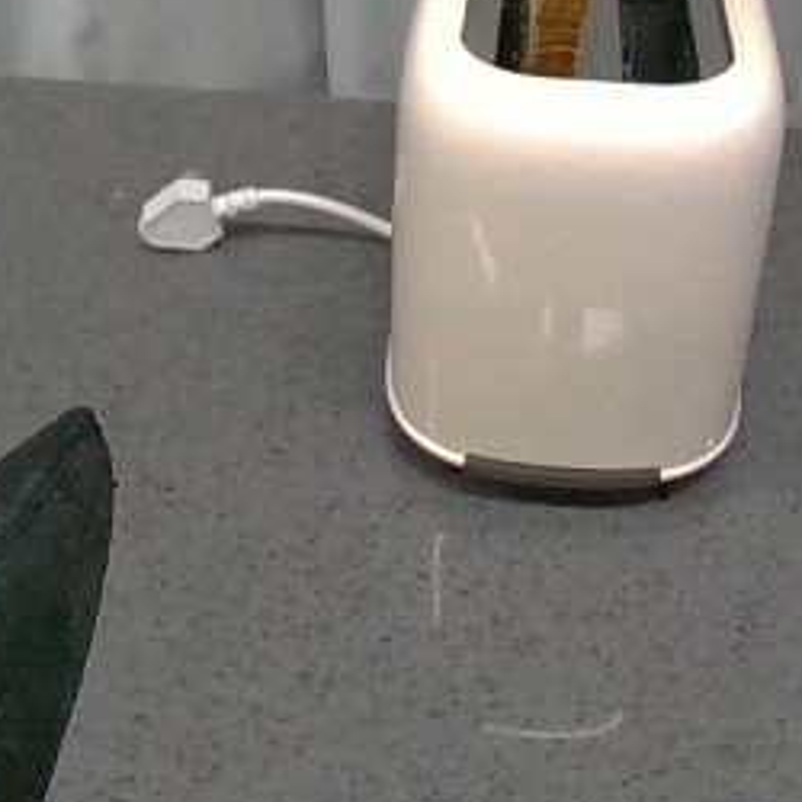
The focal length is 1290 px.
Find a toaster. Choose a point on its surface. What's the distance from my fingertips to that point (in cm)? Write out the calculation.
Where the fingertips would meet: pixel (647, 456), depth: about 10.2 cm
Toaster: pixel (579, 219), depth: about 40.6 cm
Forward = object depth - fingertip depth = 40.6 - 10.2 = 30.4 cm
Right of the fingertips: about 0.9 cm
Down from the fingertips: about -2.0 cm
Straight-line distance = sqrt(forward^2 + right^2 + down^2) = sqrt(30.4^2 + 0.9^2 + (-2.0)^2) = 30.5 cm
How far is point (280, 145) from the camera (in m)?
0.682
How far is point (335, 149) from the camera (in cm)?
68.0
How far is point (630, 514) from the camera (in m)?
0.475
